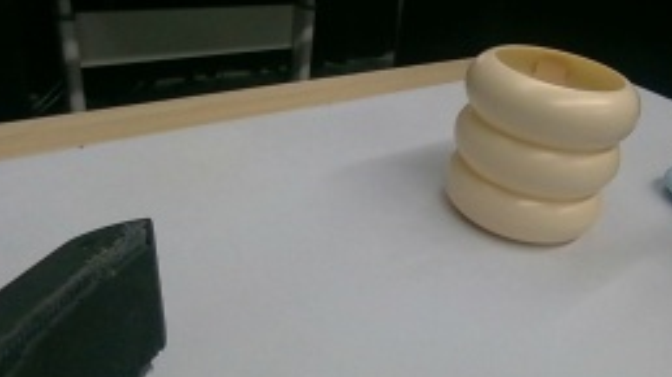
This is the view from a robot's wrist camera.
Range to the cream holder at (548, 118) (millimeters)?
Maybe 303 mm.
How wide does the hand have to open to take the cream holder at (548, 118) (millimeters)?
About 96 mm across.
